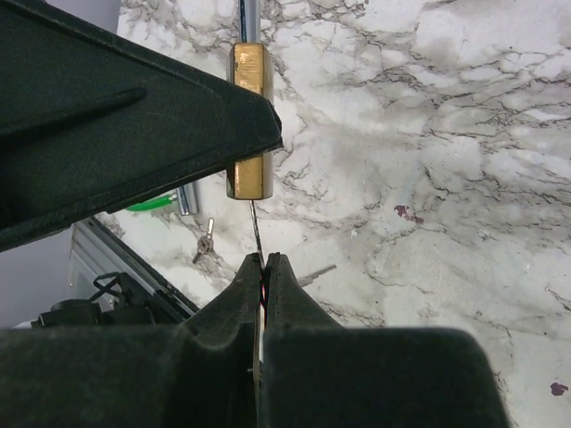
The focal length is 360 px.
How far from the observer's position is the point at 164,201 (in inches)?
17.99

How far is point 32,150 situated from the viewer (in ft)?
0.29

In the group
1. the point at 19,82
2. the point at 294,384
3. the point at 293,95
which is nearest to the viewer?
the point at 294,384

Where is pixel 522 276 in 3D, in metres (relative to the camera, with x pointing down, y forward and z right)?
(0.041, 0.237, 0.156)

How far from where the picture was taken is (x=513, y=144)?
0.775ft

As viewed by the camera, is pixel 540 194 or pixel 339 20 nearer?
pixel 540 194

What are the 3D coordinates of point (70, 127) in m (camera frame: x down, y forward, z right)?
(-0.021, 0.089, -0.053)

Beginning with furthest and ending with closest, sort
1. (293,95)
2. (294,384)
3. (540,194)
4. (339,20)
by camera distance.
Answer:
(293,95) > (339,20) > (540,194) > (294,384)

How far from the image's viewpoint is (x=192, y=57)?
0.44m

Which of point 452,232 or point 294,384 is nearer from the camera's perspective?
point 294,384

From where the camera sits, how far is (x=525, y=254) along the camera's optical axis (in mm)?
235

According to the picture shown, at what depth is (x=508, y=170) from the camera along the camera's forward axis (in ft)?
0.78

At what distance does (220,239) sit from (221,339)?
1.203ft

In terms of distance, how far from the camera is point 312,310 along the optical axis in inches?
3.41

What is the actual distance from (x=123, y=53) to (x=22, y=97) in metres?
0.03

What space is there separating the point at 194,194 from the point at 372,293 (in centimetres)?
24.6

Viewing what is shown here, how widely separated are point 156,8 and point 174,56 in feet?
0.28

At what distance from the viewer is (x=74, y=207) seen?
86 millimetres

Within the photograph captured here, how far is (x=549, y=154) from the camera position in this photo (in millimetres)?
225

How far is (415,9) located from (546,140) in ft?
0.44

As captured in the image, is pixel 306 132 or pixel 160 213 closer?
pixel 306 132

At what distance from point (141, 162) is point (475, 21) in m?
0.26

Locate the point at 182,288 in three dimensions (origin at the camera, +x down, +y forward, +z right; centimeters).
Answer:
(9.8, 47.7, -13.6)
